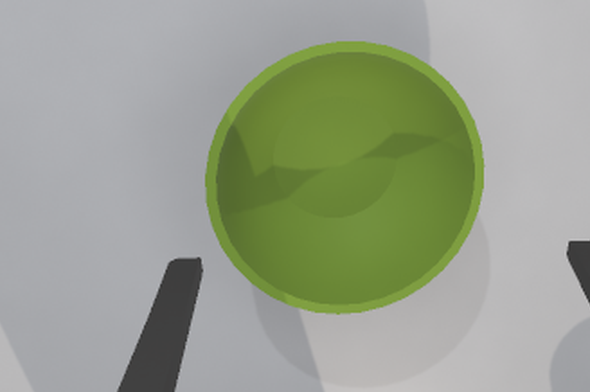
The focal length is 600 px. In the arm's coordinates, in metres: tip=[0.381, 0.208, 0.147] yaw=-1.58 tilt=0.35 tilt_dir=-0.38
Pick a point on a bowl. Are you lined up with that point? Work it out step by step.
Bowl: at (344, 177)
Where the gripper would land: (340, 170)
Offset right in the picture ≈ 0.001 m
Offset up in the picture ≈ -0.003 m
Picture right, in the arm's axes = (cos(yaw), sin(yaw)) = (cos(-1.58), sin(-1.58)) = (-0.009, -1.000)
Picture up, in the arm's axes = (-sin(yaw), cos(yaw)) = (1.000, -0.009)
Move = offset right × picture right + offset up × picture up = 0.001 × (-0.009, -1.000) + (-0.003) × (1.000, -0.009) = (-0.003, -0.001) m
Goal = tip + move = (0.381, 0.208) + (-0.003, -0.001) = (0.378, 0.207) m
Length of the move = √((-0.003)² + (-0.001)²) = 0.003 m
Lined up (within 0.02 m)? 0.003 < 0.02, so yes
